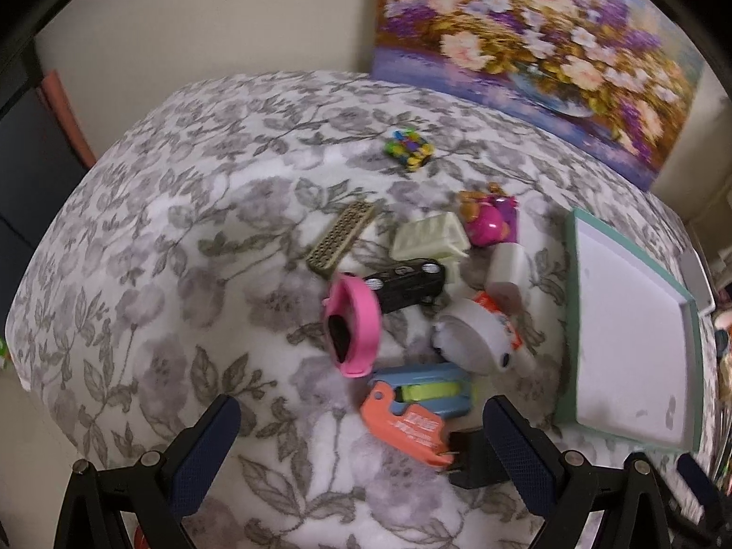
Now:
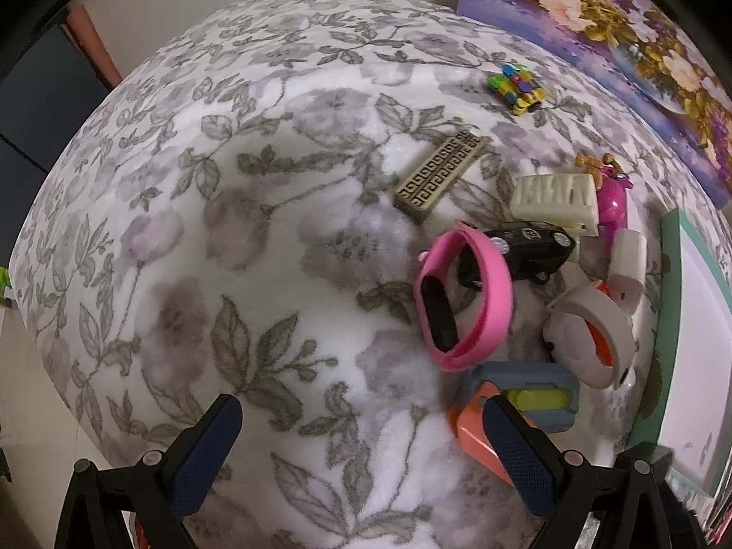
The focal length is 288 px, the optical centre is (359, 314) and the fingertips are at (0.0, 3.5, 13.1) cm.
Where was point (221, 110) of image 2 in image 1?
[183, 202]
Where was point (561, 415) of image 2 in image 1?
[456, 401]
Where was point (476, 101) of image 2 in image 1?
[376, 168]
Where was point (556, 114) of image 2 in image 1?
[449, 160]
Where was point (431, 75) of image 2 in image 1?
[338, 153]
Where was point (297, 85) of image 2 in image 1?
[238, 178]
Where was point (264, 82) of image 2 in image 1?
[213, 176]
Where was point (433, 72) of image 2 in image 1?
[340, 151]
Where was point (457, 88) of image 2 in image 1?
[361, 159]
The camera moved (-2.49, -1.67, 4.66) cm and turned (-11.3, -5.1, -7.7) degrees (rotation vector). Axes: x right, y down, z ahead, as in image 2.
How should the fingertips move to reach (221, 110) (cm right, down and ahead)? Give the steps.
Match in image 1: (183, 202)
Lens distortion: too large to triangulate
Depth by eye ~ 13.6 cm
Right of the camera ~ -9.0 cm
Down from the camera ~ -13.2 cm
From the fingertips = (right, down, depth) - fingertips = (-9.0, -13.2, 13.6) - (0.0, 3.5, 13.1) = (-9.0, -16.7, 0.5) cm
If I closed now, would that point be between the fingertips? no
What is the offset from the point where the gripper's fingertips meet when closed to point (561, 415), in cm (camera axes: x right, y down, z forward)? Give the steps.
Match in image 1: (456, 401)
Lens distortion: too large to triangulate
Depth by eye ~ 8.7 cm
Right of the camera ~ 7.9 cm
Down from the camera ~ 3.9 cm
From the fingertips = (right, down, depth) - fingertips = (7.9, 3.9, 8.7) - (0.0, 3.5, 13.1) = (7.9, 0.4, -4.4) cm
If I closed now, would that point be between the fingertips? no
